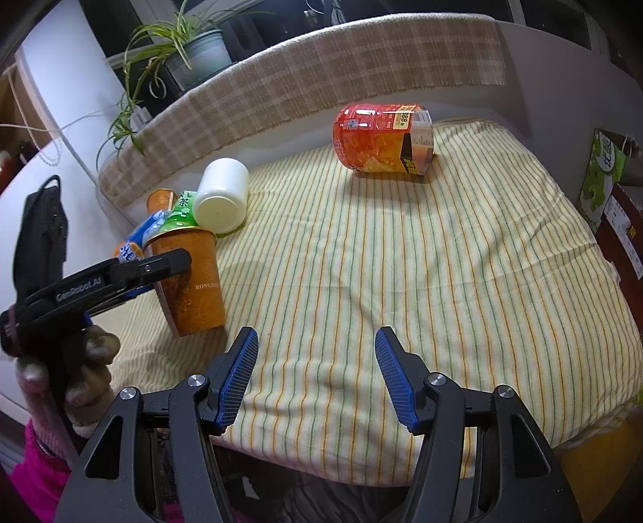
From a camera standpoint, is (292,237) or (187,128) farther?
(187,128)

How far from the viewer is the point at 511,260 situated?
0.490ft

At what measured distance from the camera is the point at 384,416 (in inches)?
5.00

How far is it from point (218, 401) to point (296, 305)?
14.1 cm

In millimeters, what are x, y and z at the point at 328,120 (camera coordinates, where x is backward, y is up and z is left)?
(-352, 238, -18)

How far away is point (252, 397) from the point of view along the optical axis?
15.9 cm

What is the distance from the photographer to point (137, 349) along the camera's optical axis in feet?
0.788

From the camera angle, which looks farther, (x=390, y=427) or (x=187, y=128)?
(x=187, y=128)

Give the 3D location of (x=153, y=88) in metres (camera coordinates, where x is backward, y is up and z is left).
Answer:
(-0.686, 0.782, 0.713)

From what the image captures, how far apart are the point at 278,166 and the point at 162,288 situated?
28.8 centimetres

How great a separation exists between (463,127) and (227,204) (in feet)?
1.127

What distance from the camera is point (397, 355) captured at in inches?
3.40

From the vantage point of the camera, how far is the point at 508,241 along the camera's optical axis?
0.520 feet

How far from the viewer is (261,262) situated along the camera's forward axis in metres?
0.252

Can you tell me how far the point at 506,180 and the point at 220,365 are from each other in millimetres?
296

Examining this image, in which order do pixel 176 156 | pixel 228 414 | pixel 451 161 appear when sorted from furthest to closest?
pixel 176 156 → pixel 451 161 → pixel 228 414

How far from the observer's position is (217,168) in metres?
0.298

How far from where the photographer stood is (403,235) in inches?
8.16

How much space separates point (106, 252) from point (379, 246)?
0.687 metres

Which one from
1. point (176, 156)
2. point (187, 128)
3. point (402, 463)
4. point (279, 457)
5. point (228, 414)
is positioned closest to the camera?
point (228, 414)

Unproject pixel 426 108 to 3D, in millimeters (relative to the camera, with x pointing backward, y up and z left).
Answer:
(-308, 256, -177)

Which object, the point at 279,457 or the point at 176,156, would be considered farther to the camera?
the point at 176,156

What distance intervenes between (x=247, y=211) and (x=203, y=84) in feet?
0.830
